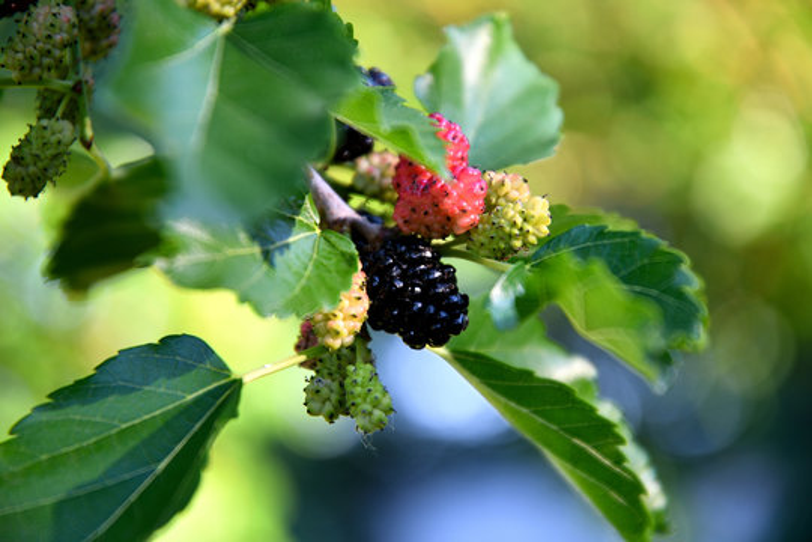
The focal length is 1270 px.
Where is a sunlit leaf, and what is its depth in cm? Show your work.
Location: (250, 259)
Opposite edges: (161, 259), (357, 270)
Size in the image = √((357 - 161)² + (270 - 259)²) = 196 px
Real size ≈ 3.5 cm
Distance from the camera = focal length × real size / size in the image = 1270 × 3.5 / 196 = 22.7 cm
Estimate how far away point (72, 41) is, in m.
0.240
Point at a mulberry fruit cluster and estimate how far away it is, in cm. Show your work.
Location: (438, 194)
Opposite edges: (424, 237), (459, 127)
Size in the image = √((459 - 424)² + (237 - 127)²) = 115 px
Real size ≈ 2.3 cm
Distance from the camera = focal length × real size / size in the image = 1270 × 2.3 / 115 = 25.4 cm
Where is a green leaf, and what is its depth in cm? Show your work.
Location: (611, 294)
Opposite edges: (512, 268), (705, 319)
Size in the image = √((705 - 512)² + (319 - 268)²) = 200 px
Real size ≈ 3.8 cm
Distance from the camera = focal length × real size / size in the image = 1270 × 3.8 / 200 = 24.1 cm
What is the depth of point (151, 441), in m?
0.256
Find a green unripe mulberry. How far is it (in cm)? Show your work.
Location: (510, 217)
Opposite edges: (493, 258), (524, 178)
Size in the image = √((524 - 493)² + (258 - 178)²) = 86 px
Real size ≈ 1.7 cm
Distance from the camera = focal length × real size / size in the image = 1270 × 1.7 / 86 = 25.1 cm
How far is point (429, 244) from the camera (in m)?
0.262
